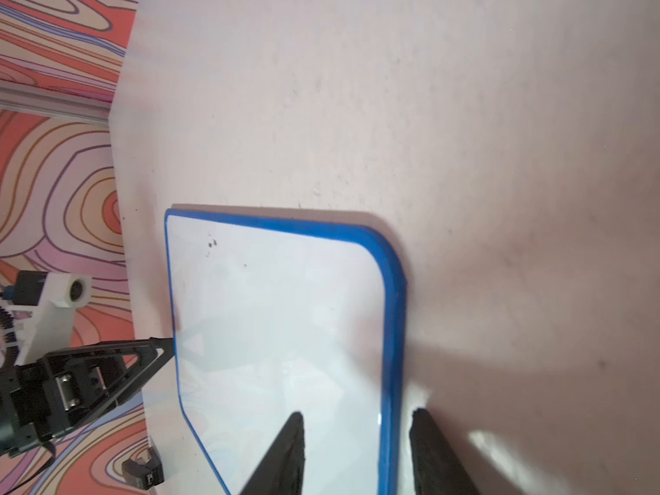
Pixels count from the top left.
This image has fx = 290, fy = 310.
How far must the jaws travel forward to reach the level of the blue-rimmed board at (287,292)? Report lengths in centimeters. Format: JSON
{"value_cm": 6.3}
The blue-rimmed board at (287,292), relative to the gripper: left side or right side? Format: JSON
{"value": "left"}
